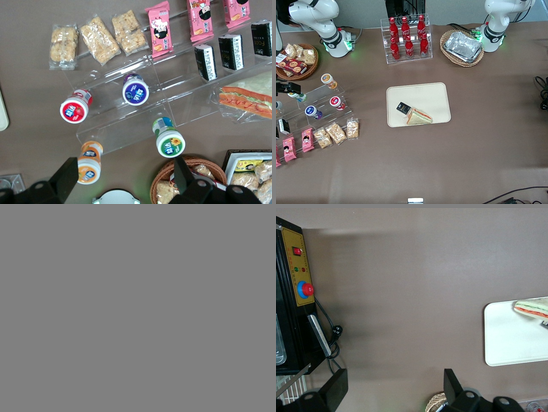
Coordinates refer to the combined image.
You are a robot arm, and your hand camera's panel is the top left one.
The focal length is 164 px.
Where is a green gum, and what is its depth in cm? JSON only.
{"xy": [170, 141], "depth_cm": 31.5}
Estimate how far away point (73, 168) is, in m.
0.13
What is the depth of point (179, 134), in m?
0.32
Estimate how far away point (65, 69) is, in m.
0.43
